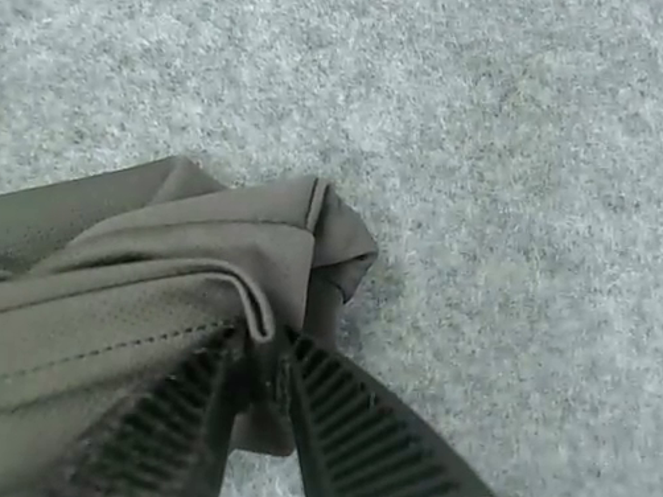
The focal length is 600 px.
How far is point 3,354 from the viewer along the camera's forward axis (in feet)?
0.431

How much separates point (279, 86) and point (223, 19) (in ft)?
0.086

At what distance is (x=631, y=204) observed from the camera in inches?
7.87

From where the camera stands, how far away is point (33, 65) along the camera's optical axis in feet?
0.551

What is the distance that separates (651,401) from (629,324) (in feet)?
0.078

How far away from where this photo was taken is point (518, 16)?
0.203 m

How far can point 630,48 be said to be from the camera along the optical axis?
0.691 feet

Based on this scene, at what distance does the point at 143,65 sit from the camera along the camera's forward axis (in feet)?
0.570

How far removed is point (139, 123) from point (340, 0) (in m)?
0.074

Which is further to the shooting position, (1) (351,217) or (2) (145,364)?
(1) (351,217)

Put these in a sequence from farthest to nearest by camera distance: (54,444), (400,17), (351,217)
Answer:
(400,17) > (351,217) > (54,444)

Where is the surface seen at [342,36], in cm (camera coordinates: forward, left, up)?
(18.8, -0.3, 6.6)

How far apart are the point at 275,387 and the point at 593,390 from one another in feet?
0.344

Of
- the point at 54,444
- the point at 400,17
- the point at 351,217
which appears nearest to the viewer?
the point at 54,444

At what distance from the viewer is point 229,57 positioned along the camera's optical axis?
0.179 meters

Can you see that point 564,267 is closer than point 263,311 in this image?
No

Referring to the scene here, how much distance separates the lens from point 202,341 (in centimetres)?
13.4

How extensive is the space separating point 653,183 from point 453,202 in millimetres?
71

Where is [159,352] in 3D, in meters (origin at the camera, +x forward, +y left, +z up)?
(0.136, 0.040, -0.024)

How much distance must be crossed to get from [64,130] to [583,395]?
0.555 feet

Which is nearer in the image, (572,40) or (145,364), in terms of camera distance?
(145,364)

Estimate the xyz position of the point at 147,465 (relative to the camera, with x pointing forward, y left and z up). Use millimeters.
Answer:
(90, 28, -33)

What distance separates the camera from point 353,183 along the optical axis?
7.08 inches
